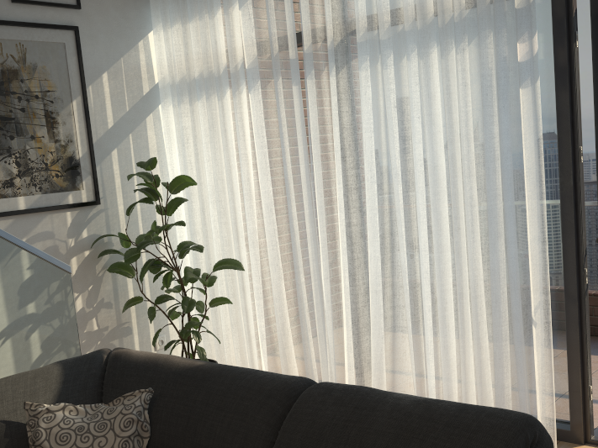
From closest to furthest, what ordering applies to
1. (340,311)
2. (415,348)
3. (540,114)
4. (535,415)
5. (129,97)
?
(540,114)
(535,415)
(415,348)
(340,311)
(129,97)

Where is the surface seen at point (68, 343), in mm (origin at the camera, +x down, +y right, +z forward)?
(451, -871, 2785)

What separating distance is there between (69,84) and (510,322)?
263cm

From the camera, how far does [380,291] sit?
3651 mm

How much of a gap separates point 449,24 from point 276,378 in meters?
1.87

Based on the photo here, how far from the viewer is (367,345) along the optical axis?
3784 millimetres

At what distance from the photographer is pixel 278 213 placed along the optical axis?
13.4 feet

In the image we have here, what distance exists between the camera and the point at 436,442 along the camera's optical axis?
5.52 ft

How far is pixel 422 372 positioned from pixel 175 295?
1787 mm

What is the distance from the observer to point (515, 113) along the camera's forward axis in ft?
10.3

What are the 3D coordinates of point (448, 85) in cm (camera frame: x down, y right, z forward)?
(-60, 65, 327)

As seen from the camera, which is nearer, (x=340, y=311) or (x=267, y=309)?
(x=340, y=311)

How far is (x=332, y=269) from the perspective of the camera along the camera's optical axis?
385 centimetres

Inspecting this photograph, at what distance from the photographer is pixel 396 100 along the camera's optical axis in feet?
11.3

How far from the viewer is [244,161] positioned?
411 centimetres

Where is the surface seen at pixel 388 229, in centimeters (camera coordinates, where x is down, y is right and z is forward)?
(3, 44, 366)

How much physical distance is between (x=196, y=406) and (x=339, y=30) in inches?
85.6

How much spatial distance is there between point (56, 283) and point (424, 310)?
169 centimetres

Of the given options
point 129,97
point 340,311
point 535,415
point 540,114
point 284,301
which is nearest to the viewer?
point 540,114

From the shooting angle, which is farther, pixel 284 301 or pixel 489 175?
pixel 284 301

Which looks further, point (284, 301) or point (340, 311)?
point (284, 301)

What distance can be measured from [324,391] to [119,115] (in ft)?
9.34

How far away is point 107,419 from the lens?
2.20m
